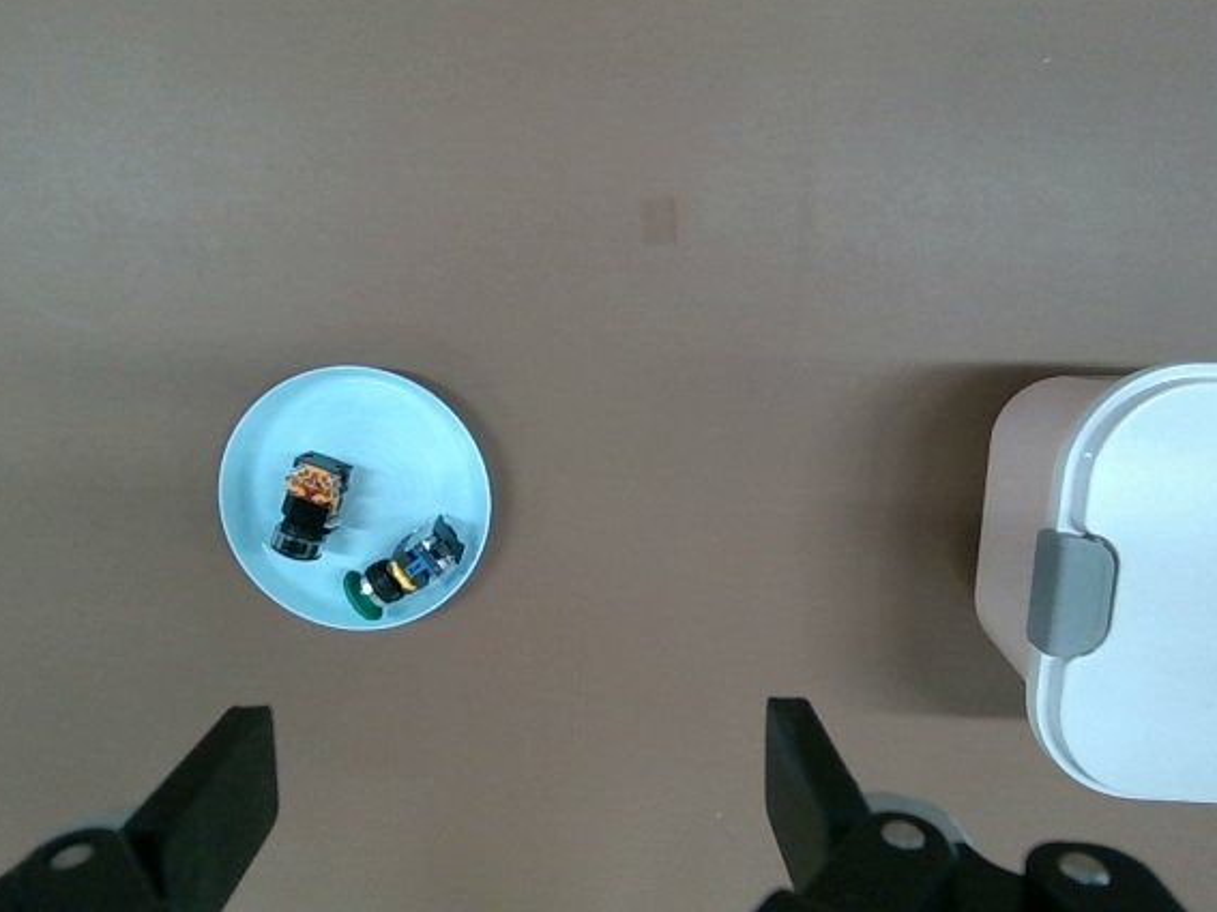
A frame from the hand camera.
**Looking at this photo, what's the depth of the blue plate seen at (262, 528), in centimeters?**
58.1 cm

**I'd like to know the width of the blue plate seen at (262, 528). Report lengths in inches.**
7.3 in

